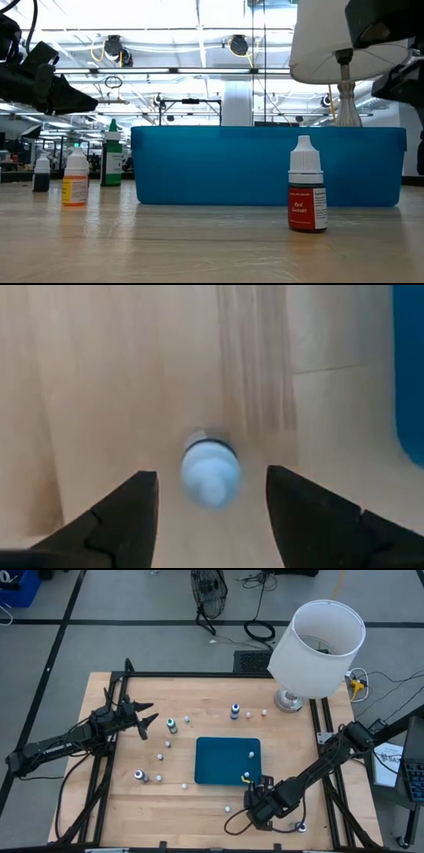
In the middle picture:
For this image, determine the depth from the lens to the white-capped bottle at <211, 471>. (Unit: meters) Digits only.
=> 0.112
